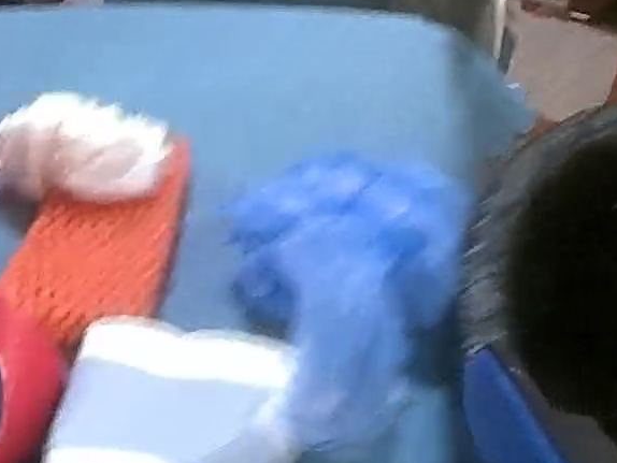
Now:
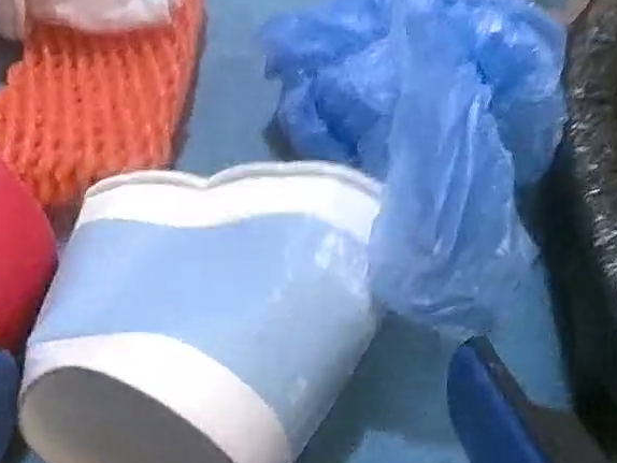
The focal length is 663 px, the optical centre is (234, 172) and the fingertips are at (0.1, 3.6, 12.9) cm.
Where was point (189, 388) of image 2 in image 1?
out of view
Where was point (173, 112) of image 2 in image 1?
[159, 268]
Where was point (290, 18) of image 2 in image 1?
[246, 199]
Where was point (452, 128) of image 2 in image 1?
[348, 310]
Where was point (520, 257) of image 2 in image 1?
[404, 404]
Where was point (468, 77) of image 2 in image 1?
[370, 259]
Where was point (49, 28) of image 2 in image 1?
[60, 194]
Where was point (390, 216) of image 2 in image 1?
[299, 371]
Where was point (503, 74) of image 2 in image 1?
[401, 252]
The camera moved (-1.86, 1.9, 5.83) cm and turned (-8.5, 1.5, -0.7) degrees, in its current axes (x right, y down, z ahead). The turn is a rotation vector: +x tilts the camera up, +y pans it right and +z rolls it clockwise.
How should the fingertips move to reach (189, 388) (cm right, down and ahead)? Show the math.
Same point in image 1: out of view, so can't triangulate
Estimated depth: about 10.0 cm
Right of the camera: about -0.7 cm
Down from the camera: about 3.4 cm
From the fingertips = (right, down, depth) - fingertips = (-0.7, 3.4, 10.0) - (0.1, 3.6, 12.9) = (-0.8, -0.2, -2.9) cm
If I closed now, would that point be between the fingertips? maybe
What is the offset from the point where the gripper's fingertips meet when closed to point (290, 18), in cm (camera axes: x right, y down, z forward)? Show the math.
Same point in image 1: (246, 199)
Lens distortion: small
With the camera's turn undone = (246, 199) rotated by (8.5, -1.5, 0.7) degrees = (229, 100)
Shift in y = 100 - 18 = 82 px
Pixels from centre = 100 - 172 = -72 px
Depth = (focal length * move down - pixels from centre * move ahead) / shift = (663 * 1.9 - (-72) * 5.83) / 82 = (1259.7 - (-419.76)) / 82 = 1679.46 / 82 = 20.5 cm
Right of the camera: about 1.8 cm
Down from the camera: about -4.9 cm
From the fingertips = (right, down, depth) - fingertips = (1.8, -4.9, 20.5) - (0.1, 3.6, 12.9) = (1.7, -8.5, 7.6) cm
If I closed now, would that point be between the fingertips? no
